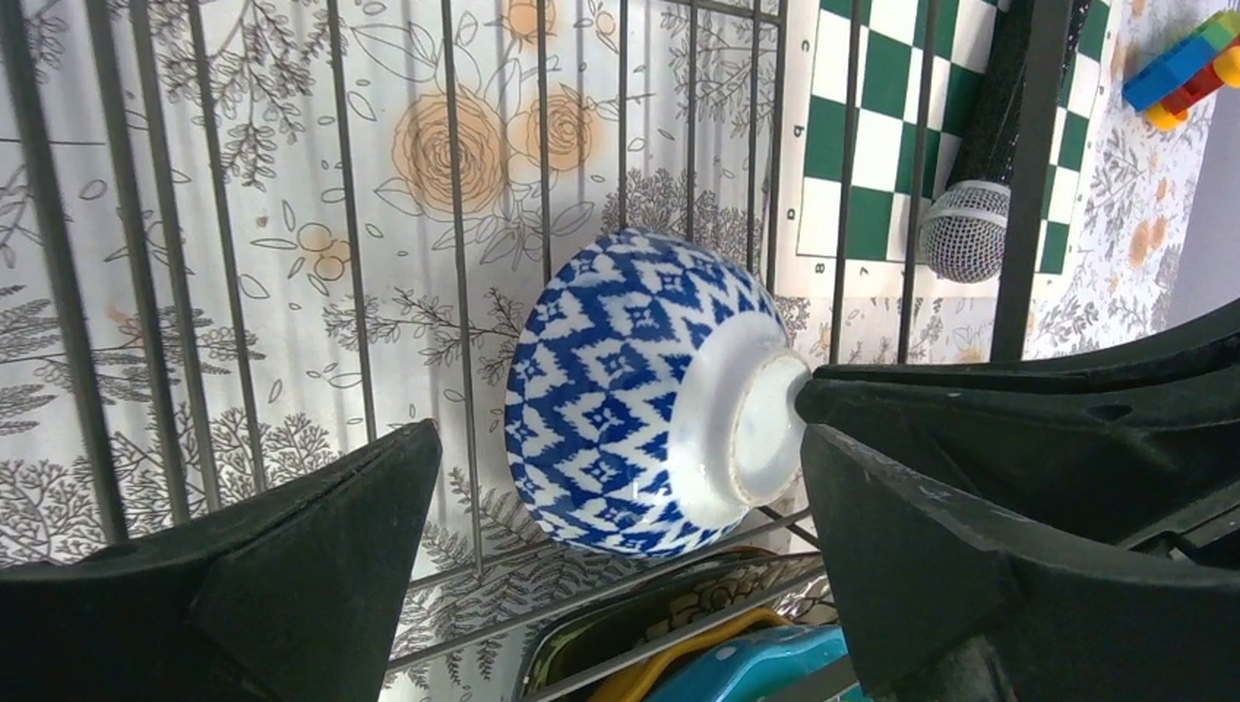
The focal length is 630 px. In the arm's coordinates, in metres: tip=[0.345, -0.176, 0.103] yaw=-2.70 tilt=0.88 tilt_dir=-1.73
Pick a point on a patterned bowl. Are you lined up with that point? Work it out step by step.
Patterned bowl: pixel (652, 423)
Where the gripper would land if lowered vertically: (550, 407)
Gap right in the picture ≈ 0.021 m
Gap up in the picture ≈ -0.003 m
Picture right, in the arm's axes = (cos(yaw), sin(yaw)) = (cos(-2.70), sin(-2.70)) = (-0.904, -0.427)
Picture up, in the arm's axes = (-sin(yaw), cos(yaw)) = (0.427, -0.904)
Move = gap right × picture right + gap up × picture up = 0.021 × (-0.904, -0.427) + (-0.003) × (0.427, -0.904) = (-0.020, -0.006) m
New position = tip + move = (0.345, -0.176) + (-0.020, -0.006) = (0.325, -0.182) m
Distance to move = √((-0.020)² + (-0.006)²) = 0.021 m
Lined up (within 0.02 m)? 0.021 ≥ 0.02, so no
